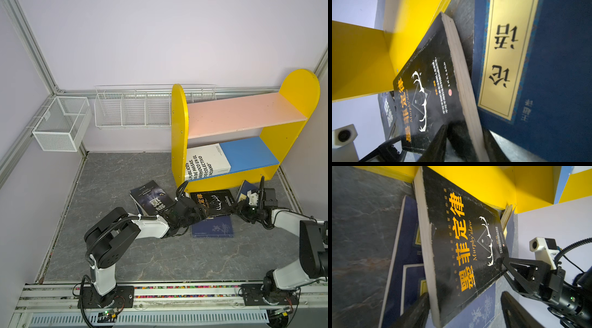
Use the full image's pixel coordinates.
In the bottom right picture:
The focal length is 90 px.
### In camera terms, does the TCP go up or down to point at the black book at (458, 244)? Reply in plain English.
For the jaws to point directly at the black book at (458, 244), the camera frame direction is up.

### How far is the black book at (458, 244) from me, looking through this camera? Reply in plain English.
From where the picture was taken, the black book at (458, 244) is about 11 centimetres away.

